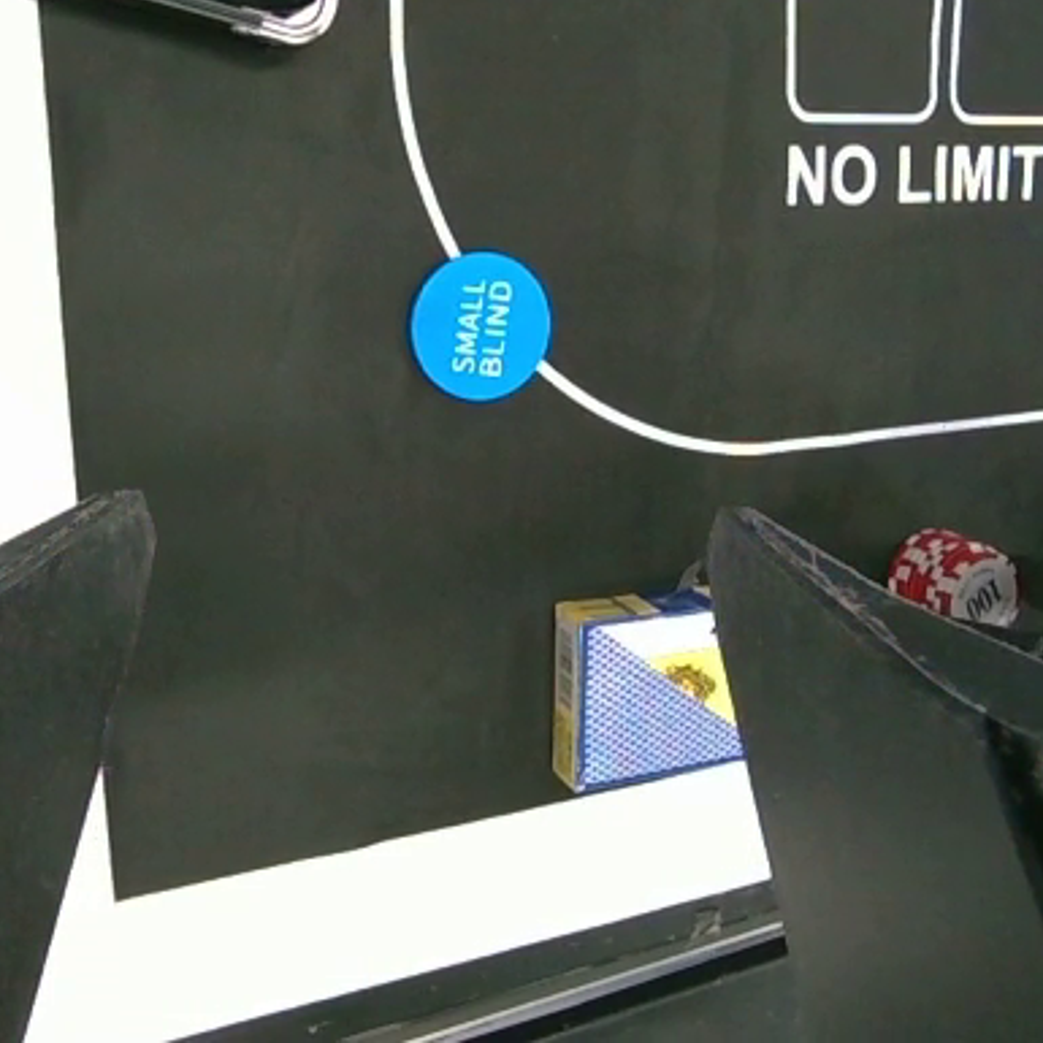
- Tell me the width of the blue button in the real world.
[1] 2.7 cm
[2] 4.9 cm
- 2
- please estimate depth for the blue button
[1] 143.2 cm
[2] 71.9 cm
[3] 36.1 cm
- 3
